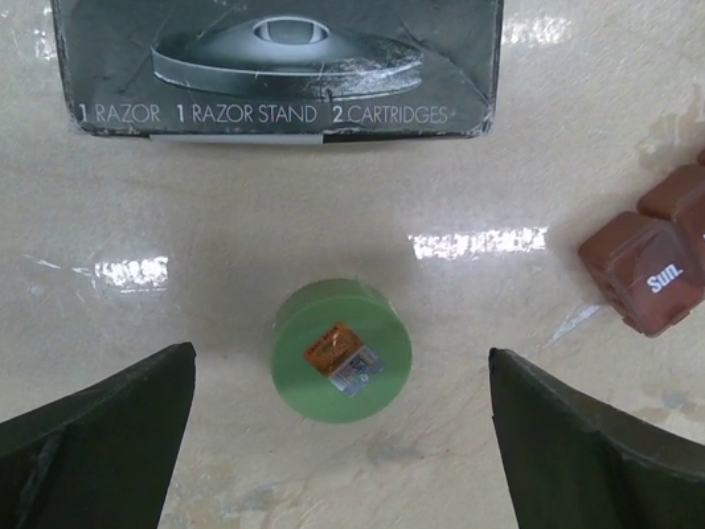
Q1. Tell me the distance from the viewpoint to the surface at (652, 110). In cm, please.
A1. 18.4 centimeters

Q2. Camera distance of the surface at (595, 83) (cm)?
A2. 17.9 centimeters

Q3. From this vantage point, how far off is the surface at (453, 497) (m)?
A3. 0.222 meters

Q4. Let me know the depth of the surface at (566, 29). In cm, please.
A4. 17.2 centimeters

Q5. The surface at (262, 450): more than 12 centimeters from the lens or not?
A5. yes

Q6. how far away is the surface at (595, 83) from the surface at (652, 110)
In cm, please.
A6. 2.5 centimeters

